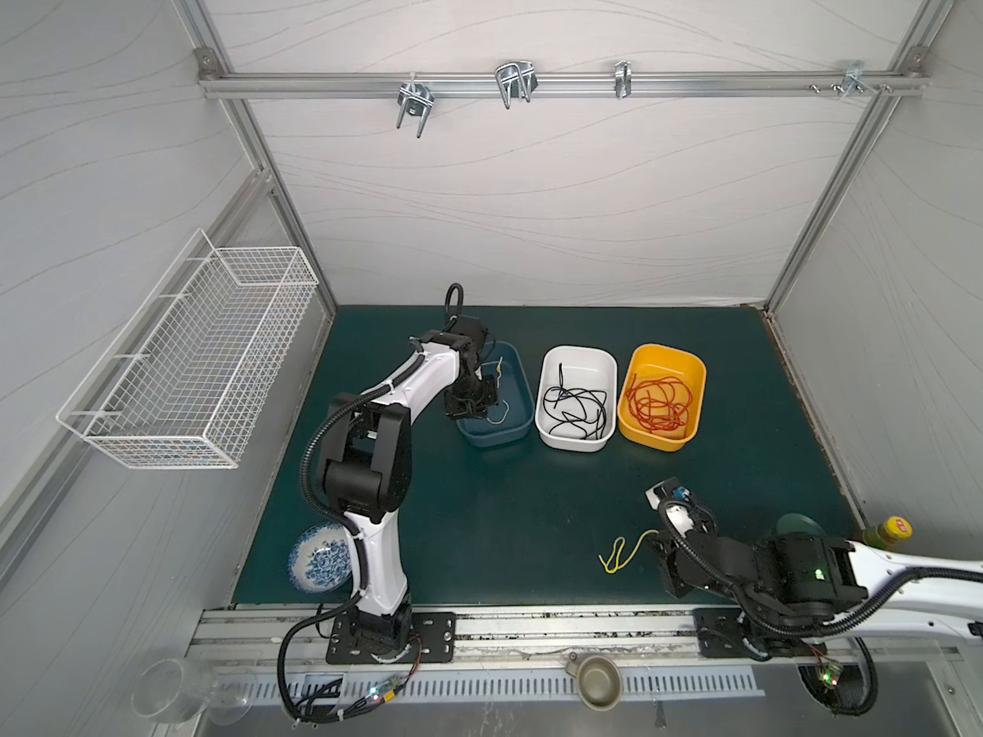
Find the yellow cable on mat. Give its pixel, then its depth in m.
(627, 538), 0.699 m
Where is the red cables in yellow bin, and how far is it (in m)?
(662, 403), 1.044 m
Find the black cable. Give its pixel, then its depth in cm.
(582, 411), 102.9 cm
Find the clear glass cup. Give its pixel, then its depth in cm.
(225, 696), 68.0 cm
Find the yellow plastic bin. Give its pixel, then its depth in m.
(660, 402), 1.045 m
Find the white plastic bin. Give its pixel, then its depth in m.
(578, 386), 1.064 m
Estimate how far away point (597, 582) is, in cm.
80.6
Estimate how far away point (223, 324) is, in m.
0.76
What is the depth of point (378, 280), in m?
1.20
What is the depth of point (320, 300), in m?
1.20
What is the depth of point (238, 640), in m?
0.76
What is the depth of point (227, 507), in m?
0.84
